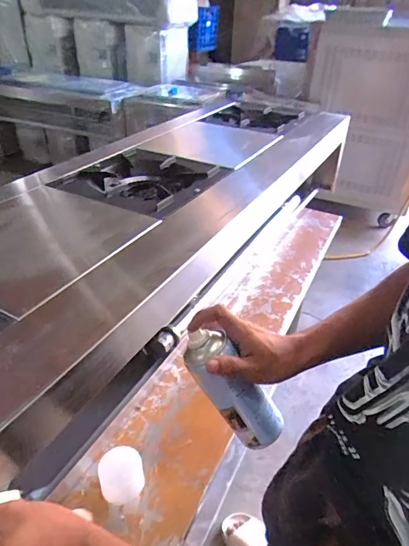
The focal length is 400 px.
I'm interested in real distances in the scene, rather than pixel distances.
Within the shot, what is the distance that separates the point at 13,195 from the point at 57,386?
51.9 cm

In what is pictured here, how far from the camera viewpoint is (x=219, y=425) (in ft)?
2.359

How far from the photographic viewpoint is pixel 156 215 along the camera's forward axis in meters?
0.738

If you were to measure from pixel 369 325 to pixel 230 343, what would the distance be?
172 mm

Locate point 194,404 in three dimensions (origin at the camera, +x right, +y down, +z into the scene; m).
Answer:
(-0.020, 0.246, 0.752)

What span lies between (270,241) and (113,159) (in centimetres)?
53.5

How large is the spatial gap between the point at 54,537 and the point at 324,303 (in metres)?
2.203

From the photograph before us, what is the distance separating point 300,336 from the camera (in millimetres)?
494

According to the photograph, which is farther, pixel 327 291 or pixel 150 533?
pixel 327 291

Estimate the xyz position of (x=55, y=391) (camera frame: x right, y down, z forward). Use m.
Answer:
(-0.159, 0.126, 0.428)

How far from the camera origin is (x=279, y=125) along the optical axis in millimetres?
1248

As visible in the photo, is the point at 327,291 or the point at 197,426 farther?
the point at 327,291

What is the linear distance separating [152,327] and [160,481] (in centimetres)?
25.6

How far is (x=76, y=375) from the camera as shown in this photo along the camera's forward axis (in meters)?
0.449

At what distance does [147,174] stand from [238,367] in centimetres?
61.3

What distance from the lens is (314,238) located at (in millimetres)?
1274

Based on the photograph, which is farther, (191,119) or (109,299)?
(191,119)

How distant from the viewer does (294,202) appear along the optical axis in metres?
1.362

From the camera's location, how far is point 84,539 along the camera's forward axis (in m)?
0.324

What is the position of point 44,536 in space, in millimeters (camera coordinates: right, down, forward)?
(-126, 207, 316)

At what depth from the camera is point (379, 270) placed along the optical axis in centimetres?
256.5

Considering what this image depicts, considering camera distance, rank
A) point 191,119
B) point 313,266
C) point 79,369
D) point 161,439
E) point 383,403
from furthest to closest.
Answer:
point 191,119 → point 313,266 → point 161,439 → point 79,369 → point 383,403

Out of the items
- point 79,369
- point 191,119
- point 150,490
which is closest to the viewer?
point 79,369
